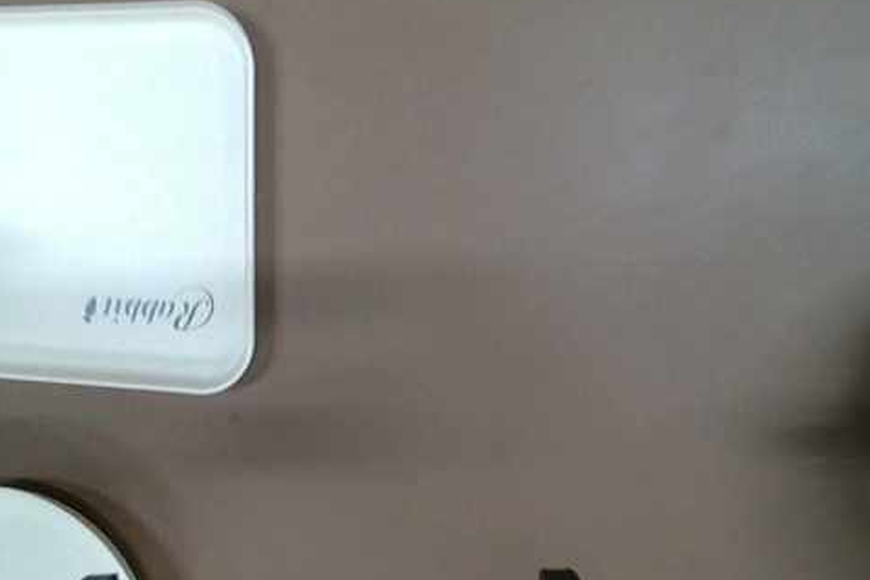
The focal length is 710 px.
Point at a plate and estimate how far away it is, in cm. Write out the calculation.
Pixel: (28, 177)
Edges: (22, 8), (22, 378)
Span in pixels = 378 - 8 = 370 px
Real span ~ 22.4 cm
Distance from the camera = focal length * real span / span in pixels = 710 * 22.4 / 370 = 43.0 cm
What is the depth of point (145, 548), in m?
0.456
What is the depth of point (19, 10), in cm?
41.0
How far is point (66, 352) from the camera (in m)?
0.441
